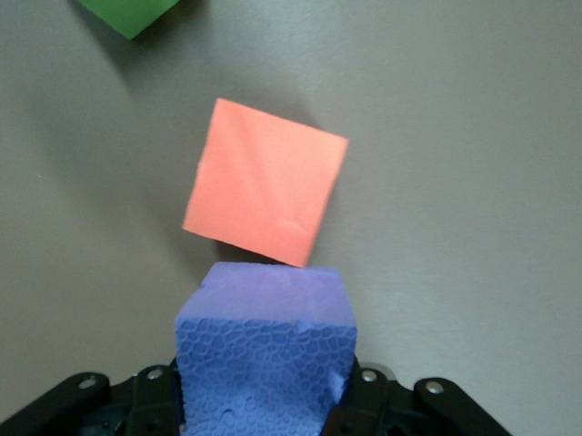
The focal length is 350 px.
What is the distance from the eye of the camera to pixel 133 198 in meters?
0.218

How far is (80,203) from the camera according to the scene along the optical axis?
21.9 centimetres

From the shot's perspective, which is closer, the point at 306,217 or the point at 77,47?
the point at 306,217

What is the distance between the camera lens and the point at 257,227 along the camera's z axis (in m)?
0.161

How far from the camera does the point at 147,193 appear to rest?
21.8 cm

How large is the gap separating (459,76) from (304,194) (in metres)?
0.127

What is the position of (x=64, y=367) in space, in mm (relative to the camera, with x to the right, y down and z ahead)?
(-155, 99, 236)

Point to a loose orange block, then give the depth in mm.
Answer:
[265, 193], 159 mm

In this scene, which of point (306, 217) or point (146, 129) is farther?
point (146, 129)

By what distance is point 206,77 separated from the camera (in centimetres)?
20.7

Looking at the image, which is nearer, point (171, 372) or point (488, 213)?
point (171, 372)

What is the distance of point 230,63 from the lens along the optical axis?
0.675ft

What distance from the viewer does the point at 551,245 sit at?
221 millimetres

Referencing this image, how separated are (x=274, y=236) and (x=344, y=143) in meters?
0.052

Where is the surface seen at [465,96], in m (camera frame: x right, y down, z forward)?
(0.102, -0.074, 0.207)

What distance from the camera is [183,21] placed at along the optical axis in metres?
0.202

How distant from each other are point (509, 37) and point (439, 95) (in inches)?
1.98

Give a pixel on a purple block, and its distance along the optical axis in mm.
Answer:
[265,355], 114 mm

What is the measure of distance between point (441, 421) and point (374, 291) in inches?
5.21
